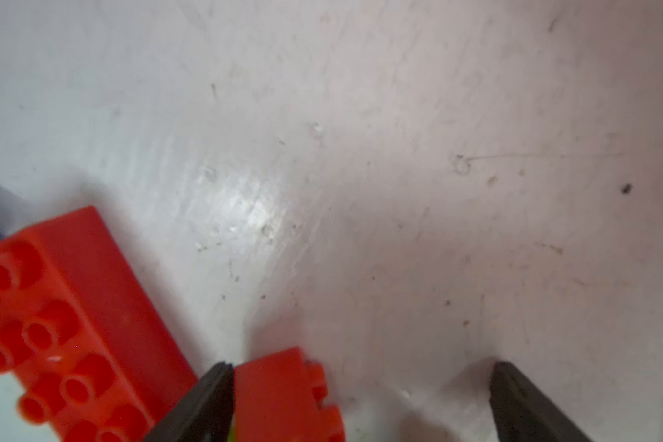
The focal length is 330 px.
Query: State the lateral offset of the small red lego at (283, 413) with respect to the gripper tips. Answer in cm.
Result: left by 1.7
